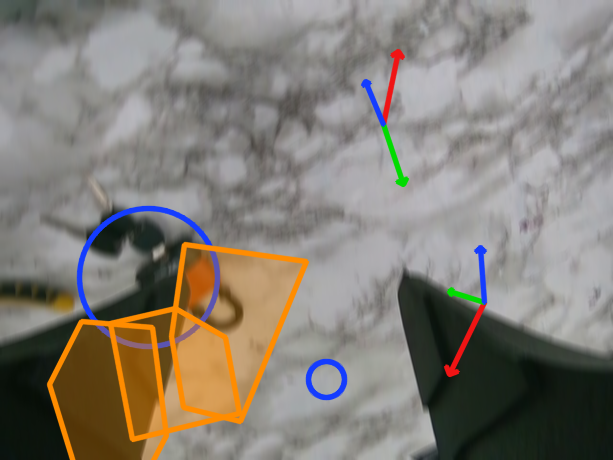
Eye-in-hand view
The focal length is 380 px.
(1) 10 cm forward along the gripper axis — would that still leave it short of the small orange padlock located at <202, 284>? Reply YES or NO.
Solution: NO.
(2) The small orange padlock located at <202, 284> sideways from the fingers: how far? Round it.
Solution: Left: 7 cm.
